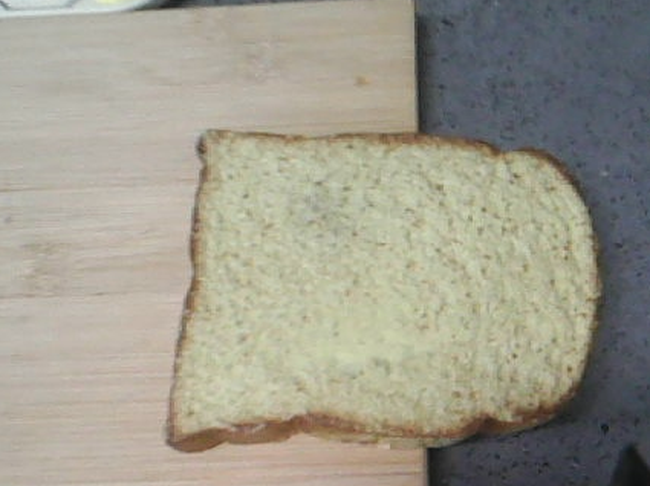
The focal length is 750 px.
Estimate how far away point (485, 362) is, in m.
0.246
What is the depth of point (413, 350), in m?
0.249
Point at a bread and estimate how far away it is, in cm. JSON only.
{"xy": [396, 285], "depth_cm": 25.6}
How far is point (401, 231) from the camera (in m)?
0.262
